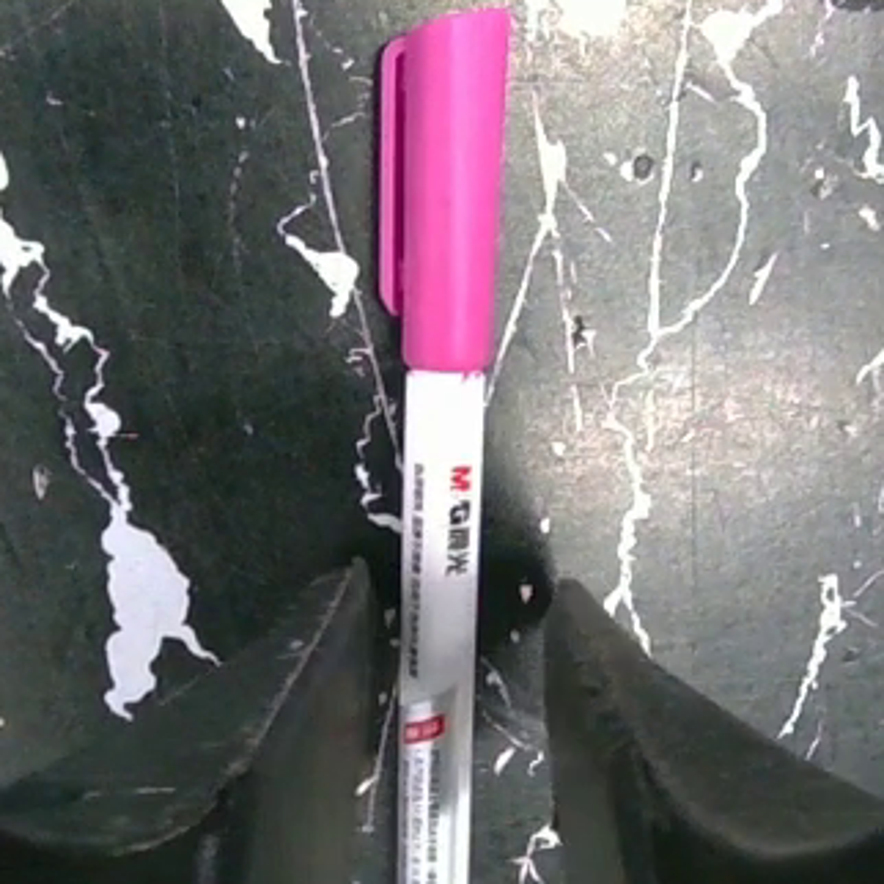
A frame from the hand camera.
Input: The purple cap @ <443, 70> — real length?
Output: 40 mm
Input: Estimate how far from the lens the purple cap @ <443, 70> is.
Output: 121 mm
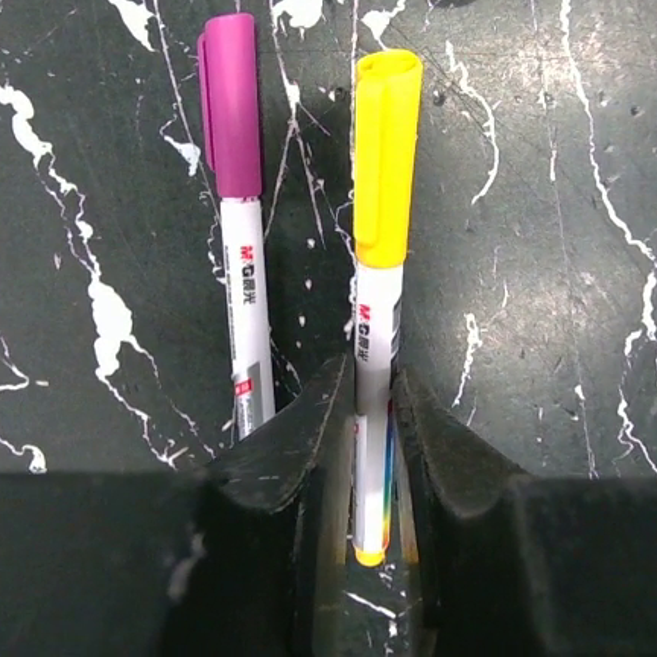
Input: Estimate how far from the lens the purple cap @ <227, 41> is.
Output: 136 mm
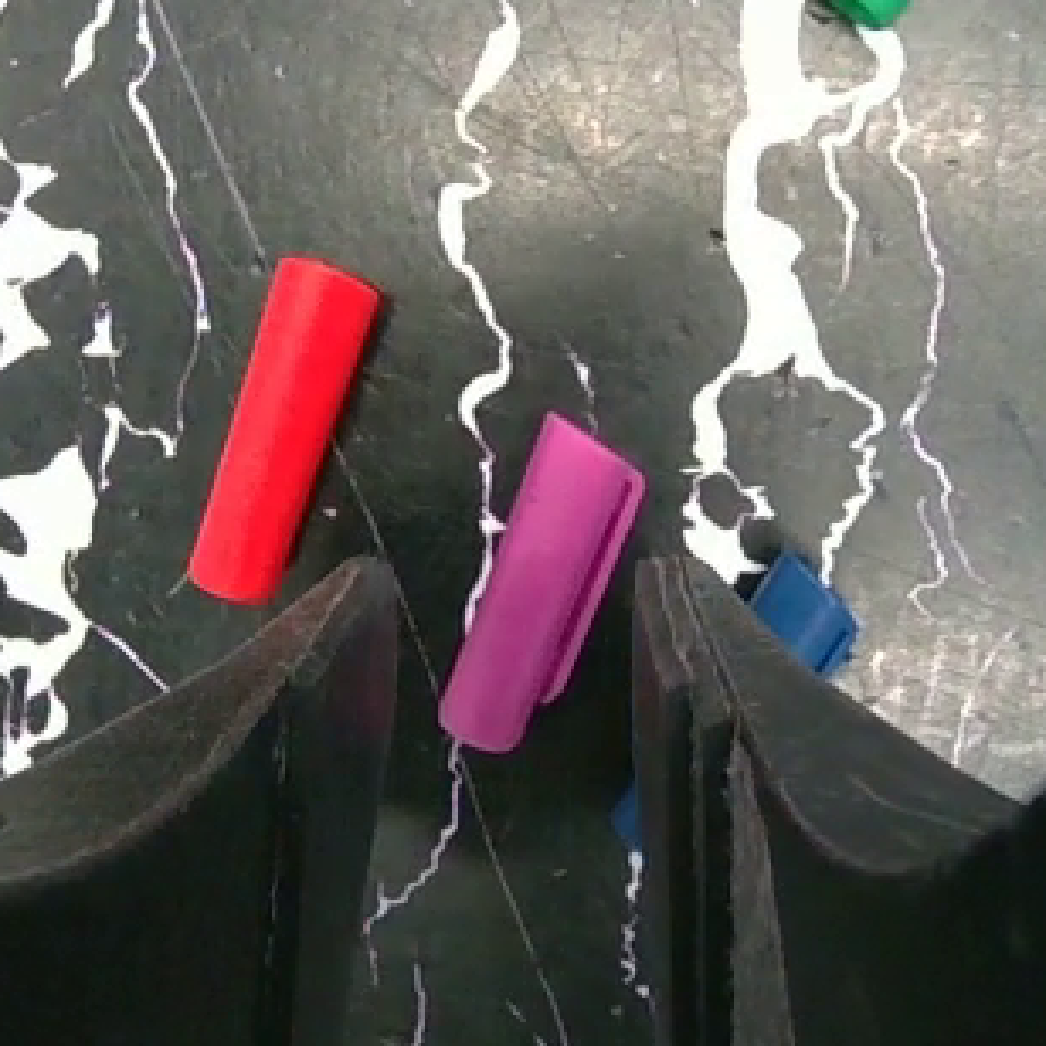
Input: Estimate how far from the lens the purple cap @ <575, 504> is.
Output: 161 mm
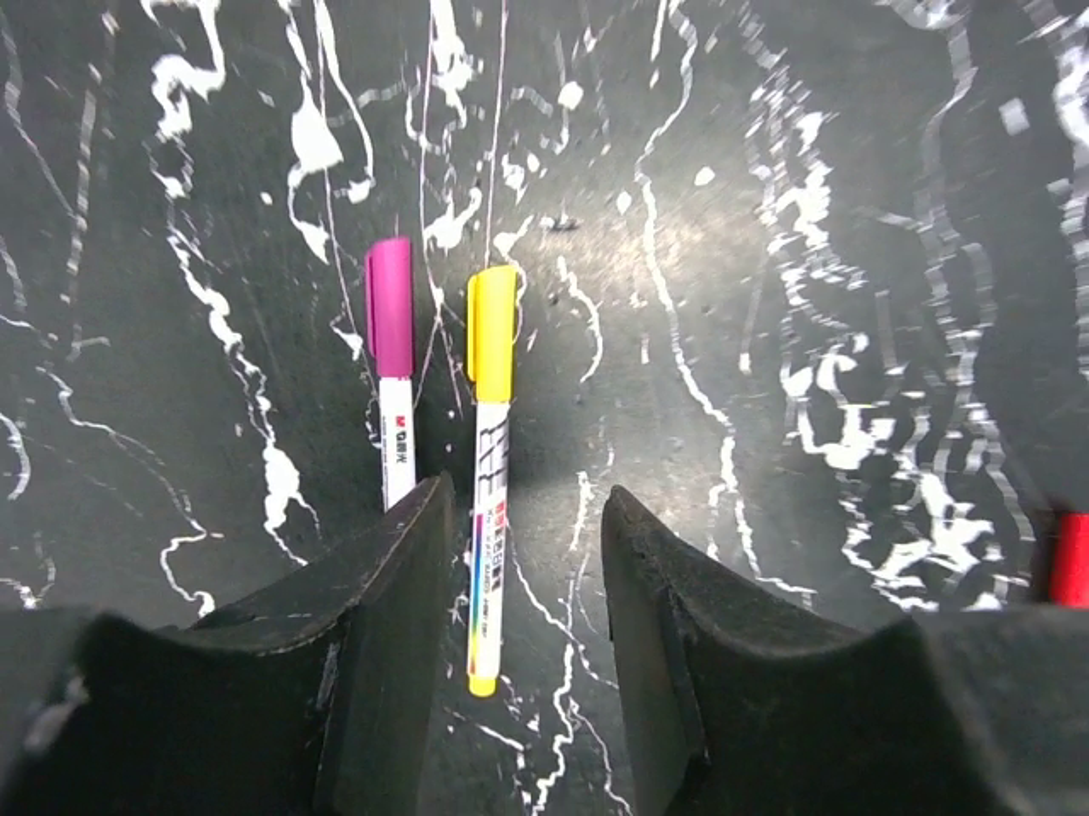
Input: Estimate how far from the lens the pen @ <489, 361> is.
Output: 206 mm
